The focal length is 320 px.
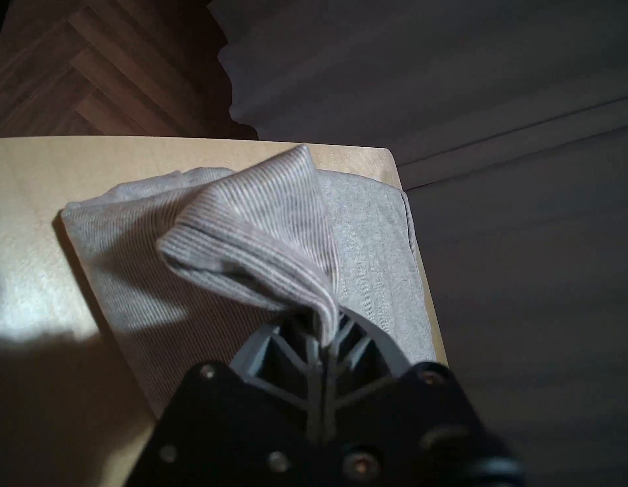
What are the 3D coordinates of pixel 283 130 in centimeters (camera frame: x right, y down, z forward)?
(-11.7, -42.4, 117.4)

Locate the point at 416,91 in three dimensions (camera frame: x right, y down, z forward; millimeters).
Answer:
(299, -444, 878)

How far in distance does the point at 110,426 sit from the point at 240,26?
1421mm

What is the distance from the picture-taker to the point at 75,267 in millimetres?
129

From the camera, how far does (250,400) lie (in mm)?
71

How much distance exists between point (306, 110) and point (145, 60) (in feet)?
1.899

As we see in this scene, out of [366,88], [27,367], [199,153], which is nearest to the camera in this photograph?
[27,367]

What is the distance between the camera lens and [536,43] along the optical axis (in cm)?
68.0

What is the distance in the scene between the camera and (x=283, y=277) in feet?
0.350

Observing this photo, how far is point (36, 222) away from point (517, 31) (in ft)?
3.338

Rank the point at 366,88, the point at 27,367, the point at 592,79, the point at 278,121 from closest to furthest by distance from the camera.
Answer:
the point at 27,367
the point at 592,79
the point at 366,88
the point at 278,121

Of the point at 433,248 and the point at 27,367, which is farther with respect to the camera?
the point at 433,248

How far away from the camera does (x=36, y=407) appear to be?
10.8 cm

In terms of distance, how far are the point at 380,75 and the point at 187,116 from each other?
690 mm

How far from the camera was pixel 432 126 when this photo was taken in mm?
881

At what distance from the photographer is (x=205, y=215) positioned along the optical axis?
101 mm

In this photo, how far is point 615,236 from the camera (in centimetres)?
70.0

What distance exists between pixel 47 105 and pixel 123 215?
92.5 cm

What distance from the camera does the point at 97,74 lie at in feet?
2.769

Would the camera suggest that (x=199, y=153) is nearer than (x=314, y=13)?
Yes

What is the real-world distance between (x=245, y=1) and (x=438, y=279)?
1267 millimetres

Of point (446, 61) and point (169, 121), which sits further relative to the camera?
point (169, 121)

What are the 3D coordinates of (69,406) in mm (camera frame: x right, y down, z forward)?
(-101, 68, 118)
